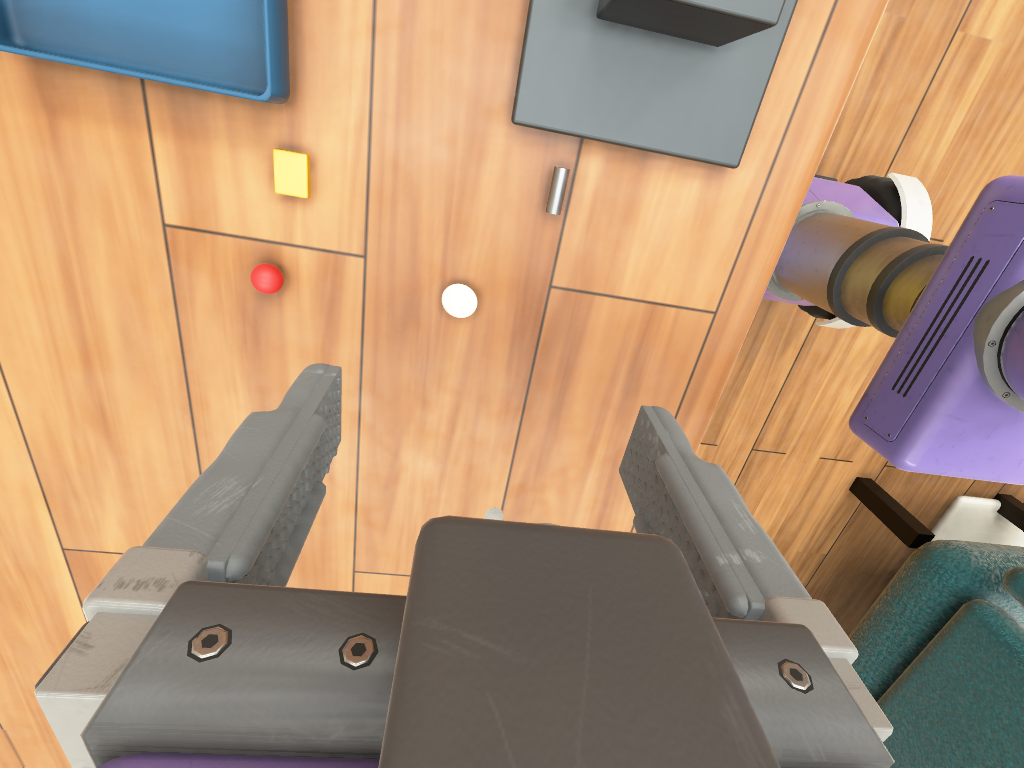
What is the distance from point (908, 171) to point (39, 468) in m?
1.797

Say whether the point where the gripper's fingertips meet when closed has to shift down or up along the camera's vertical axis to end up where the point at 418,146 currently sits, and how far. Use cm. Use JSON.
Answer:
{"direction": "up", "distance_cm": 17.3}

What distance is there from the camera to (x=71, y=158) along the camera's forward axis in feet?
1.036

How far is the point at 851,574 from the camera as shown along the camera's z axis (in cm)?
198.4

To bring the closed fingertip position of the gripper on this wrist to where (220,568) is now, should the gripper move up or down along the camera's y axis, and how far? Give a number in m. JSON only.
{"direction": "down", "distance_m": 0.018}

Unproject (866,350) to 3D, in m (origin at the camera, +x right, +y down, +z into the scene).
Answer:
(1.110, -0.105, 1.498)

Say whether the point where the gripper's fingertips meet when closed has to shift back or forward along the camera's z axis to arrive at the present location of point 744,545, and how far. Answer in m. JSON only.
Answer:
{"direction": "back", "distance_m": 0.053}

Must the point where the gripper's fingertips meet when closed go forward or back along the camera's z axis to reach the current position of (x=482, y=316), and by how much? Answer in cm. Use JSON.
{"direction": "forward", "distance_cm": 22.4}

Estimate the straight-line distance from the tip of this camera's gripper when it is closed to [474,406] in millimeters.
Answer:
263

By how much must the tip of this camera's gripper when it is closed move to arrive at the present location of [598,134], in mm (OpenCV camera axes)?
(64, -177, 157)

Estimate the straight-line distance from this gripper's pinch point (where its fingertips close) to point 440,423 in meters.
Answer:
0.275

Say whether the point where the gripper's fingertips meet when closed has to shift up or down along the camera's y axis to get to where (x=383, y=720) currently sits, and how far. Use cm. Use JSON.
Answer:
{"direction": "down", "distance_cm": 2.6}

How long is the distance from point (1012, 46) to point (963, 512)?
1.536 metres

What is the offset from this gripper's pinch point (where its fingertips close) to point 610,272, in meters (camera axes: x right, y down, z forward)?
(0.083, -0.099, 0.213)

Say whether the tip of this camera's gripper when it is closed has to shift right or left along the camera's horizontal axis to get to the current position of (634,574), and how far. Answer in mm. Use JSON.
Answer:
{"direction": "right", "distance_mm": 20}

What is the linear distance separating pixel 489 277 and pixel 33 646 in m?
0.656

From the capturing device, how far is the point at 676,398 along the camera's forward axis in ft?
1.402

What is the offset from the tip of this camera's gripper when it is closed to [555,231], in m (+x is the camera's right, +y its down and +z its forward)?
(0.039, -0.126, 0.197)

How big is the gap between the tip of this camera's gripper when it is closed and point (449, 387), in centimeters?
25.7

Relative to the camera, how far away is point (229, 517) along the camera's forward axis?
8.7 cm
